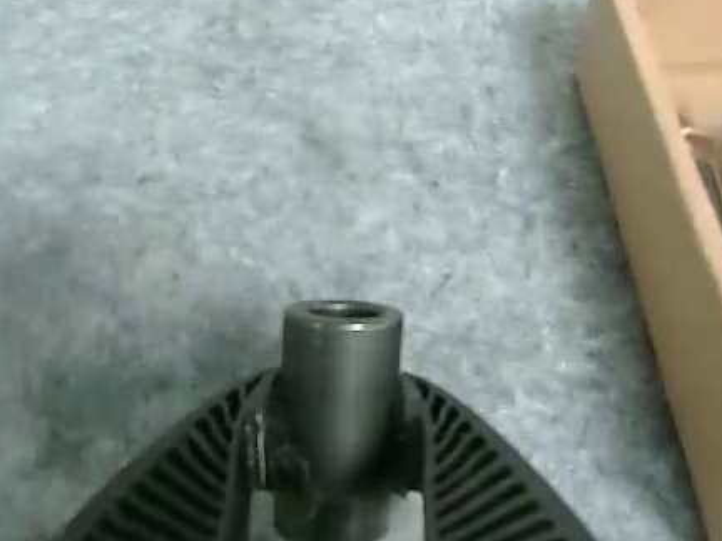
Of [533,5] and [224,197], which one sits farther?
[533,5]

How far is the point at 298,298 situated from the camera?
0.189 m

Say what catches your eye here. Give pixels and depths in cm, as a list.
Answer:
- short dark tube-shaped sleeve (340,416): 11.4 cm

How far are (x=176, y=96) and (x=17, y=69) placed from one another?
5.0 centimetres

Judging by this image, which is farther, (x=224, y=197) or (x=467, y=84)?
(x=467, y=84)

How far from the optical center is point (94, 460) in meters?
0.168

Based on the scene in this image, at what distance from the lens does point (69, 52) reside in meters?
0.234

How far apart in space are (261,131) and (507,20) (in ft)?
0.304

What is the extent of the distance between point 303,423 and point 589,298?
0.336 ft

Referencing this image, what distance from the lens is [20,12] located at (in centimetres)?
24.4

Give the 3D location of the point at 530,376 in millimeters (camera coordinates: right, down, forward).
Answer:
(40, 25, 179)

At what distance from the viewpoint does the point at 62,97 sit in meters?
0.225

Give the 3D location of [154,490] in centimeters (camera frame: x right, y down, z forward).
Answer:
(-2.6, 2.7, 9.5)

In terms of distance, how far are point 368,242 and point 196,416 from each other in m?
0.094

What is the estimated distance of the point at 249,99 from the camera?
0.225 meters

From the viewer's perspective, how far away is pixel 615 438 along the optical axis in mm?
172

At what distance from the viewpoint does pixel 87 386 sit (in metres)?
0.177
